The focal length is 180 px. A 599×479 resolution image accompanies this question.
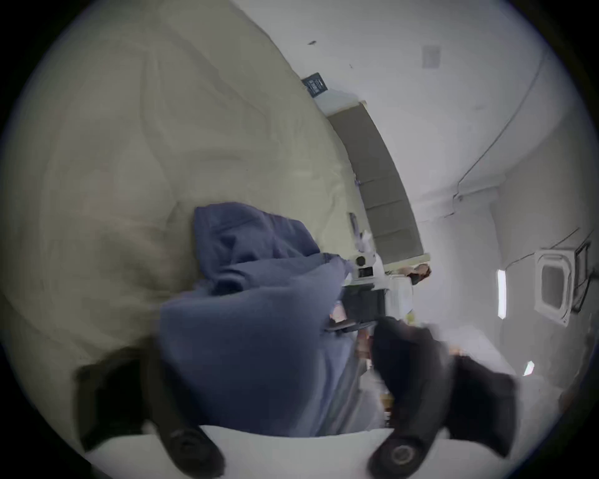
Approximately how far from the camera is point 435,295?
2.965 meters

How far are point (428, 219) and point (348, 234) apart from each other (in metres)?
3.994

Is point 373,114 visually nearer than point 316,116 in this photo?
No

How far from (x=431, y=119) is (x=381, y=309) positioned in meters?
2.067

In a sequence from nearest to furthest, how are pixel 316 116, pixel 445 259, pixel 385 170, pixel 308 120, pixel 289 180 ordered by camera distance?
pixel 289 180
pixel 308 120
pixel 316 116
pixel 385 170
pixel 445 259

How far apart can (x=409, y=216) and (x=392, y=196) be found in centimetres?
14.9

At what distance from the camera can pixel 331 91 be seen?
0.936 m

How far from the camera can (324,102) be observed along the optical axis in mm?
1032

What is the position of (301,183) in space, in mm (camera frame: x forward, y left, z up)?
(274, -3, 92)

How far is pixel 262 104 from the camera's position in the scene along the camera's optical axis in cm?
21.3

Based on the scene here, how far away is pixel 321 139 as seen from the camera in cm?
53.0

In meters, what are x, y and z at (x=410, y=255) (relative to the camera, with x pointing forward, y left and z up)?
(0.858, -0.613, -0.083)

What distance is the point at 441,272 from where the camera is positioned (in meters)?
2.990

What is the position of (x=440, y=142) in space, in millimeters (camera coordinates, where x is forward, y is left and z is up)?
(1535, -1771, 1237)

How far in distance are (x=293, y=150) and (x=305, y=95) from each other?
1.979ft

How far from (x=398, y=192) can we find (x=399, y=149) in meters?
1.308

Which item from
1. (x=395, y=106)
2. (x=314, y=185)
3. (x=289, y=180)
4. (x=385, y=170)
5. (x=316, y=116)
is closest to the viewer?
(x=289, y=180)

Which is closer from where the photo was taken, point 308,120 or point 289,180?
point 289,180

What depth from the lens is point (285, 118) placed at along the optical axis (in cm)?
28.0

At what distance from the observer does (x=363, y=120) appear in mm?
983

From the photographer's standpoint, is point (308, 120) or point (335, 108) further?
point (335, 108)

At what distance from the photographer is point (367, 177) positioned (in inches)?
37.34

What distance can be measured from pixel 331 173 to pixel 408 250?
666 mm
